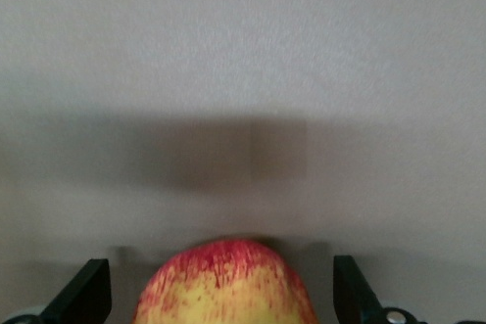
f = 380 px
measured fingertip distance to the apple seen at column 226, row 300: 4.3 centimetres
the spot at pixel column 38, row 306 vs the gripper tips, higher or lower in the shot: lower
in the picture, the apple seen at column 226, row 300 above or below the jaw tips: below
